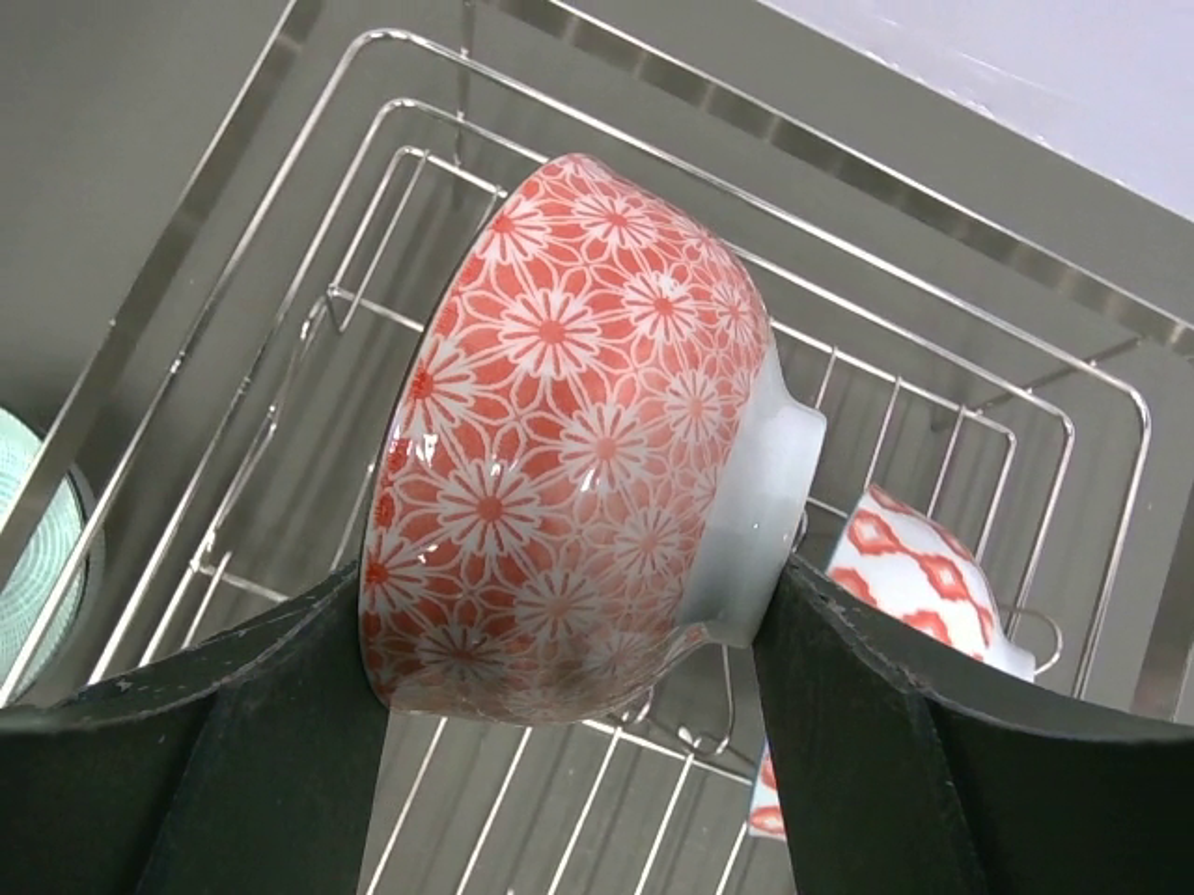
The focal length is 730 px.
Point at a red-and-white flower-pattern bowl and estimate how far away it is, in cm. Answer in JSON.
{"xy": [569, 429], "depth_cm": 9.9}
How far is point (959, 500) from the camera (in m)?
0.33
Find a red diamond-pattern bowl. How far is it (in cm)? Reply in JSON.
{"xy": [928, 577], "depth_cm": 19.5}
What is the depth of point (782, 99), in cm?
33.2
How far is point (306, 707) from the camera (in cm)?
9.1
